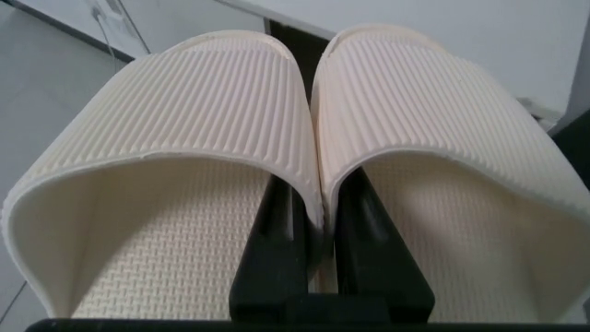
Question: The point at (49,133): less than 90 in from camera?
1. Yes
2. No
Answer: 1

